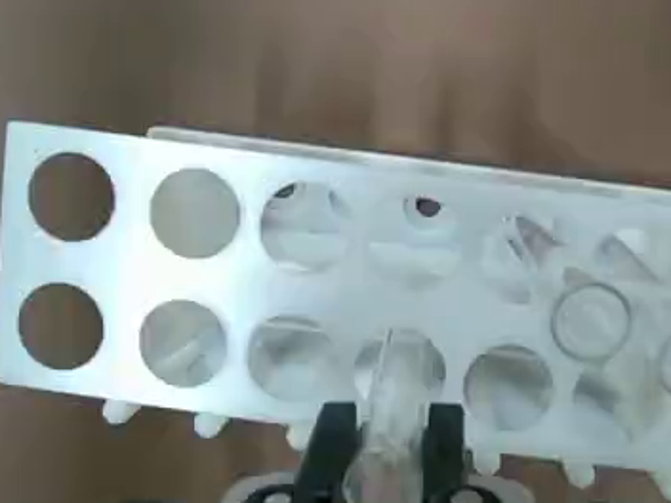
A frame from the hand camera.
- lens-to-point at (69, 79) distance: 0.29m
- lens-to-point at (601, 221) distance: 0.18m
- lens-to-point at (612, 395) distance: 0.19m
- lens-to-point at (450, 343) distance: 0.19m
